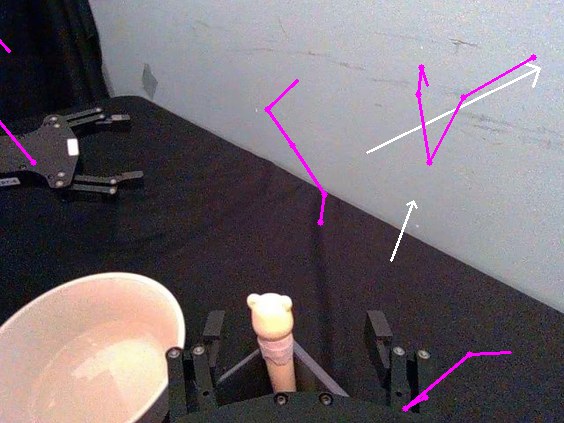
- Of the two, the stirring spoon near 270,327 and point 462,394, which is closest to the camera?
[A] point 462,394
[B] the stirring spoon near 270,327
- B
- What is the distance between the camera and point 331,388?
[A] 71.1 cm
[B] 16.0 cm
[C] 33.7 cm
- B
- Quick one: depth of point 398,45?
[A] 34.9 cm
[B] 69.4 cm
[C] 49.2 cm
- A
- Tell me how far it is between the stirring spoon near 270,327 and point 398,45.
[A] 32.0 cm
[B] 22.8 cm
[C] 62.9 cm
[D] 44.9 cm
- A
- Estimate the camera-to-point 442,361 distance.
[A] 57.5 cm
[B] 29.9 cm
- B
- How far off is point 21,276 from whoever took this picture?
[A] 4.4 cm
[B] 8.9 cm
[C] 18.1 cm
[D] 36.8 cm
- D
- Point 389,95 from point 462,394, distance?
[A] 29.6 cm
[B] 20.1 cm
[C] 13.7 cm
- A
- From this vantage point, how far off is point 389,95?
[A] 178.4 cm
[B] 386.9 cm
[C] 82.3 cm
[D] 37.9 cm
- D
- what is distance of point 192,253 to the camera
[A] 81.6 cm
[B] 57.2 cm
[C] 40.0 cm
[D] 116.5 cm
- C
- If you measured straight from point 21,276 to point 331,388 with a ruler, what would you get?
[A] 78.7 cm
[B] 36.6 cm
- B
